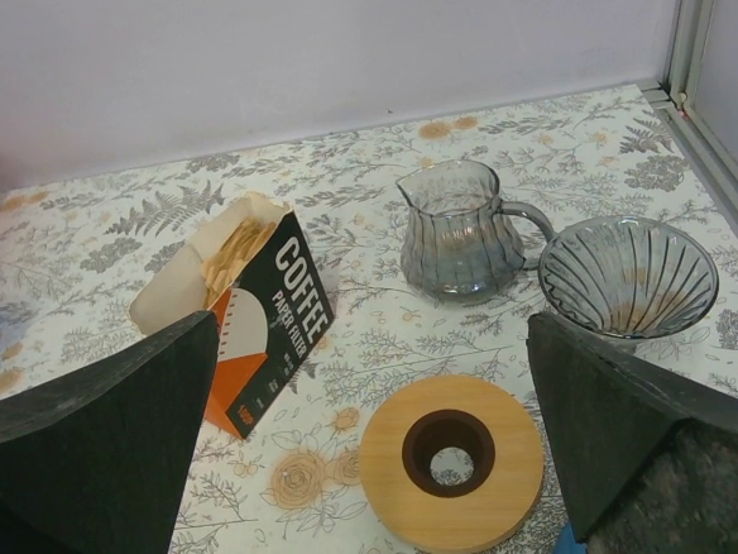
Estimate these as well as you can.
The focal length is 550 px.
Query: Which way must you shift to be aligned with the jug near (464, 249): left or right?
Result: Right
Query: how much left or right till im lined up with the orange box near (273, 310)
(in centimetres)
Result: 7.5 centimetres to the left
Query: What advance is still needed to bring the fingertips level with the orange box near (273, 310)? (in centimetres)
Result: 15.2 centimetres
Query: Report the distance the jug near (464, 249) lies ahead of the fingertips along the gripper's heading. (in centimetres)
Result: 20.7 centimetres
